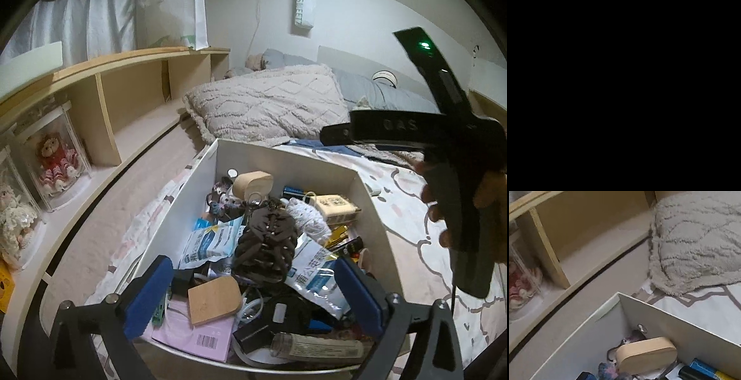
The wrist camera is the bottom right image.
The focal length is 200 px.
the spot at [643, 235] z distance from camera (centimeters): 71.1
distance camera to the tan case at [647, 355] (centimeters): 25.4
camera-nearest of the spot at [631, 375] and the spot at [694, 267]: spot at [631, 375]
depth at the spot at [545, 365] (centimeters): 24.2
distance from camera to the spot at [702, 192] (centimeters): 55.1
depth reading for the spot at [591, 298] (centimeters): 53.7
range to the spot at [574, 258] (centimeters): 74.3
